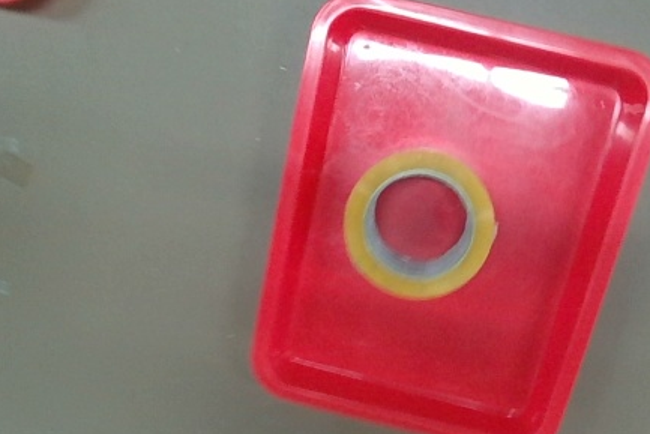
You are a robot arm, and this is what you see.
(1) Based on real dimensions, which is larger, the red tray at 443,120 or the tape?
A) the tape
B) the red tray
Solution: B
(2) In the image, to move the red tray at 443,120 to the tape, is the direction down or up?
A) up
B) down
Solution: B
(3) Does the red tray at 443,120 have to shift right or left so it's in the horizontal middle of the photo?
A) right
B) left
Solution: B
